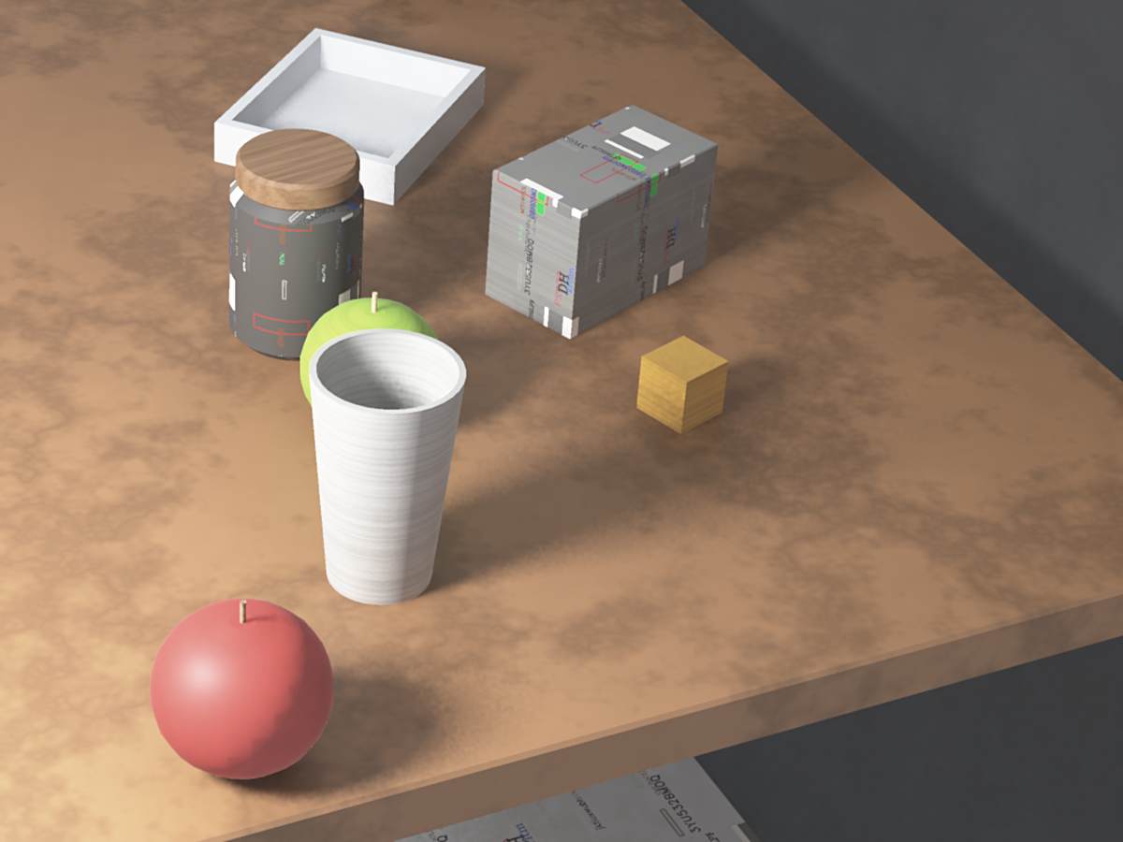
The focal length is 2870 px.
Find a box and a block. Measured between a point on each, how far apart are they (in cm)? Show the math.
Box: pixel (599, 220), depth ≈ 145.8 cm
Block: pixel (681, 384), depth ≈ 140.5 cm
Offset in the image plane ≈ 9.3 cm
Depth offset = 145.8 - 140.5 = 5.3 cm
Straight-line distance = sqrt(offset in the image plane^2 + depth offset^2) = sqrt(9.3^2 + 5.3^2) = 10.7 cm
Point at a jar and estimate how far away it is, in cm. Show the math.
Location: (293, 237)
Edge pixels: (297, 128), (297, 360)
Apparent size = 360 - 128 = 232 px
Physical size ≈ 11.6 cm
Depth = focal length * physical size / apparent size = 2870 * 11.6 / 232 = 143.5 cm
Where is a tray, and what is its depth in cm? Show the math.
Location: (361, 106)
Edge pixels: (247, 91), (451, 139)
Apparent size = sqrt((451 - 247)^2 + (139 - 91)^2) = 210 px
Physical size ≈ 11.9 cm
Depth = focal length * physical size / apparent size = 2870 * 11.9 / 210 = 162.6 cm
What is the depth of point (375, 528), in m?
1.258
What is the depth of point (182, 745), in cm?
115.4
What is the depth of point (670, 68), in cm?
175.3
